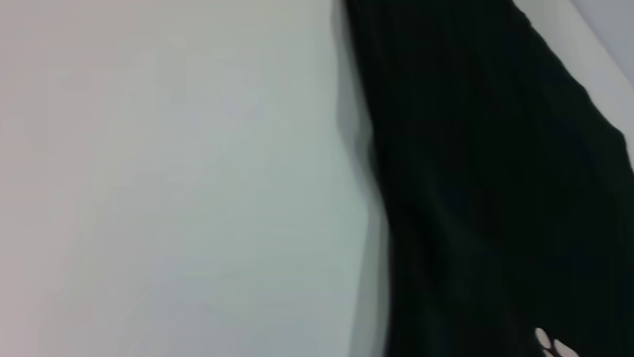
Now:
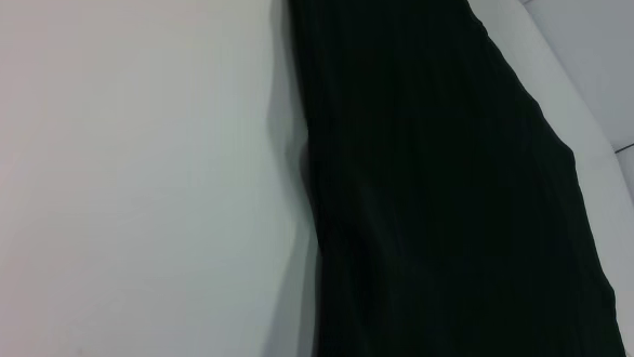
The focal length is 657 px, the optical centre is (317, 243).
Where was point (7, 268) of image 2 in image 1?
[152, 243]
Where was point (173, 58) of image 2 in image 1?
[256, 67]
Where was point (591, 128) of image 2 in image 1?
out of view
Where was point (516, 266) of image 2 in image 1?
[573, 245]
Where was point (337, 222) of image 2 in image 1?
[404, 204]
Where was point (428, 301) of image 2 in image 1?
[491, 275]
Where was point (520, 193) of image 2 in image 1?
[573, 175]
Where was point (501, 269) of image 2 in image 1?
[558, 248]
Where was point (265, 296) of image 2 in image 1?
[348, 269]
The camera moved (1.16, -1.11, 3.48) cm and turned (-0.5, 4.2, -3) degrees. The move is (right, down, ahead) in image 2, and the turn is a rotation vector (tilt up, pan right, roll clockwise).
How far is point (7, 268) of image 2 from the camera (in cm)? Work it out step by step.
Match in image 1: (152, 243)
Lens distortion: small
Corrected for the turn = (152, 243) rotated by (0.5, -4.2, 3) degrees = (100, 227)
Parallax in x = 100 - 7 = 93 px
Pixels from centre = 100 - 317 = -217 px
Depth = (focal length * move right - pixels from centre * move ahead) / parallax = (657 * 1.16 - (-217) * 3.48) / 93 = (762.12 - (-755.16)) / 93 = 1517.28 / 93 = 16.3 cm
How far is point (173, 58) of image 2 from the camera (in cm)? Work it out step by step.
Match in image 1: (256, 67)
Lens distortion: small
Corrected for the turn = (256, 67) rotated by (0.5, -4.2, 3) degrees = (216, 55)
Parallax in x = 216 - 173 = 43 px
Pixels from centre = 216 - 317 = -101 px
Depth = (focal length * move right - pixels from centre * move ahead) / parallax = (657 * 1.16 - (-101) * 3.48) / 43 = (762.12 - (-351.48)) / 43 = 1113.6 / 43 = 25.9 cm
